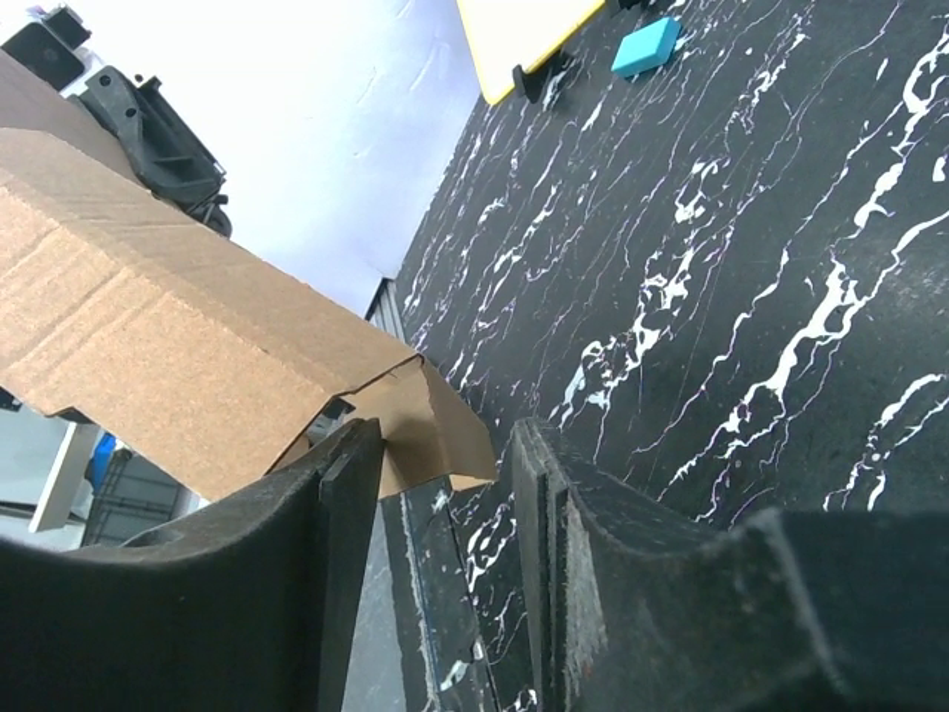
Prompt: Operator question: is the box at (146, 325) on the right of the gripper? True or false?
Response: False

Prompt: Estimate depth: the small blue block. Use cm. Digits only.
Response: 43.3

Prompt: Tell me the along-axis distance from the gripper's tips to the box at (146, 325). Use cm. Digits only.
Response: 1.4

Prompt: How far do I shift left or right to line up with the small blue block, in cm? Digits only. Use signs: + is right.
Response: 14.3

